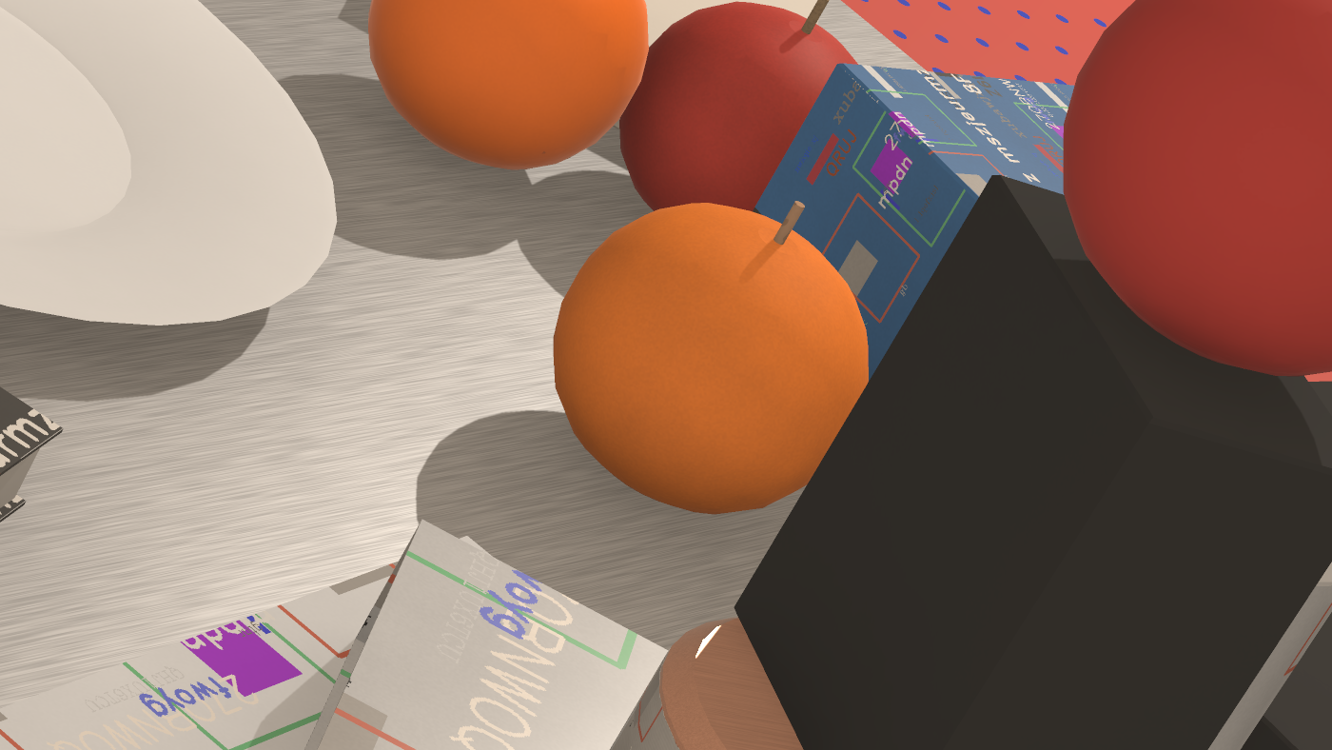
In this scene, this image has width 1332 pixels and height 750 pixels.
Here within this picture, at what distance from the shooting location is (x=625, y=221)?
1.213 m

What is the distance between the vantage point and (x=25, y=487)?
968 mm

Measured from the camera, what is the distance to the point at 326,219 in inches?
43.27

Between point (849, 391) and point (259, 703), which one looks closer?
point (259, 703)

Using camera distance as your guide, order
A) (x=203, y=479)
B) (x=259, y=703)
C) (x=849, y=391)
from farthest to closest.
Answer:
(x=849, y=391) > (x=203, y=479) > (x=259, y=703)

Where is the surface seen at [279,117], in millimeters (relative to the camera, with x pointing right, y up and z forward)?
(-90, 60, 1133)

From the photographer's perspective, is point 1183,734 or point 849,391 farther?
point 849,391

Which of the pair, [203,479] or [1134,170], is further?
[203,479]

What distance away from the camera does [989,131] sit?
1153mm

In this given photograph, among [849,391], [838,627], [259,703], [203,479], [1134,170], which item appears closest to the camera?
[1134,170]

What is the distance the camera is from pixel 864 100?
3.736 ft

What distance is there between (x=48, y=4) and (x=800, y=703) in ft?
1.291

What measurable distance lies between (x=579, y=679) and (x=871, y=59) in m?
0.544

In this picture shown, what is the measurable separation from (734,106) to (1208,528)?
1.439ft

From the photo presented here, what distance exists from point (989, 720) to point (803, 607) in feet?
0.186

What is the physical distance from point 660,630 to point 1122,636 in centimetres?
28.5

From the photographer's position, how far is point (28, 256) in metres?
1.026

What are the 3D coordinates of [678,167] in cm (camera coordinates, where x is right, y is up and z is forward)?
(0.3, 5.1, 119.3)

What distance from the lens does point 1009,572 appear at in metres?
0.769

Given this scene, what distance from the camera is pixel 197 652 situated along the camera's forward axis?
34.33 inches

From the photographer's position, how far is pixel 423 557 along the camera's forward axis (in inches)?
34.58

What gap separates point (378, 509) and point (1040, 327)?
28.1 cm

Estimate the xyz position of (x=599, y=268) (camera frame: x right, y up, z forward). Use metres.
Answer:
(-0.015, 0.023, 1.074)
